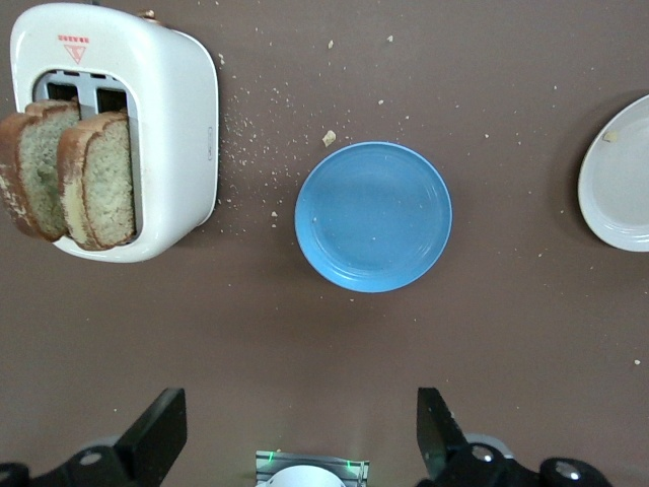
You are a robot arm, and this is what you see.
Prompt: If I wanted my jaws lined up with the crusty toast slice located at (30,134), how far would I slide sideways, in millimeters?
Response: 209 mm left, approximately.

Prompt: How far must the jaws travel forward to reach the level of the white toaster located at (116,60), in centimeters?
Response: 16.7 cm more.

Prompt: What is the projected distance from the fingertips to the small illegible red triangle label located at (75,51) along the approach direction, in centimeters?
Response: 16.5 cm ahead.

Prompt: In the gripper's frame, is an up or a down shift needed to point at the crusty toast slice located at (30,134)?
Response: You'd move up.

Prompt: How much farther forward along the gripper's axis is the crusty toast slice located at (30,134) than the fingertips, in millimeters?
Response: 135 mm in the pointing direction.

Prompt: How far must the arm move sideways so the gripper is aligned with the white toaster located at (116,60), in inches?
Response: Probably 6.3 in left.

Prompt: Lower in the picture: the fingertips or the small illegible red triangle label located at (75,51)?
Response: The fingertips are lower in the picture.

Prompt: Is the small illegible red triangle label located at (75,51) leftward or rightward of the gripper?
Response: Hmm, left.

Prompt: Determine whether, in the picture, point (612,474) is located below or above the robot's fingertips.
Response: Point (612,474) appears below the robot's fingertips in the picture.

